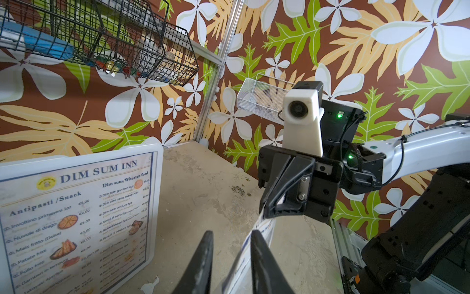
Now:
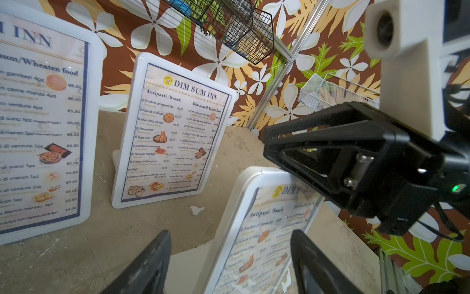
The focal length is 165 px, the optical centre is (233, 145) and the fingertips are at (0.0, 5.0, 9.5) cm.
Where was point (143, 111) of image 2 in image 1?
[15, 240]
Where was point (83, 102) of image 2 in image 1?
out of view
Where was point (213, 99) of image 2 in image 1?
[132, 166]
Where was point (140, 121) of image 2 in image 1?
[16, 253]
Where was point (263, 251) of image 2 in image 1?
out of view
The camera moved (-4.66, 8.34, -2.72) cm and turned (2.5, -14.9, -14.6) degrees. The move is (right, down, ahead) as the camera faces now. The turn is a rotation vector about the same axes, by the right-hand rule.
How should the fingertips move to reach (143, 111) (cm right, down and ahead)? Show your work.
Match in image 1: (15, 240)
Lens distortion: small, but non-square pixels can throw off triangulation
Estimated depth ≈ 21.9 cm
Right of the camera ≈ -12.1 cm
Down from the camera ≈ -4.2 cm
Offset = (right, down, depth) - fingertips = (-12.1, -4.2, 21.9) - (0.0, 5.0, 9.5) = (-12.1, -9.2, 12.4) cm
Between the fingers? no
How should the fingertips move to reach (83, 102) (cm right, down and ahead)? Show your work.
Match in image 1: out of view, so can't triangulate
Estimated depth ≈ 17.6 cm
Right of the camera ≈ -16.2 cm
Down from the camera ≈ -4.3 cm
Offset = (right, down, depth) - fingertips = (-16.2, -4.3, 17.6) - (0.0, 5.0, 9.5) = (-16.2, -9.3, 8.1) cm
Between the fingers? no
